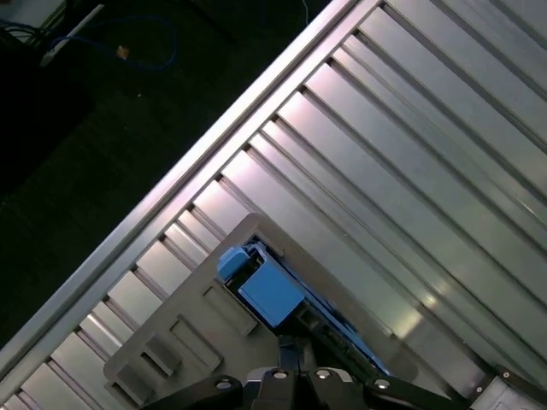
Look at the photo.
At what distance from the camera does pixel (244, 347) appear?

309 millimeters.

What's the camera depth reading for pixel (110, 259)?

325 millimeters.

what is distance of pixel (509, 116) to the camera

329 millimeters.

Check whether the distance from the camera to pixel (305, 270) exceeds 160 millimeters. Reply YES or NO.

YES.

How far is pixel (447, 292) from where the picture was taken?

321 millimeters.

Find the depth of pixel (410, 28).

335 millimeters.

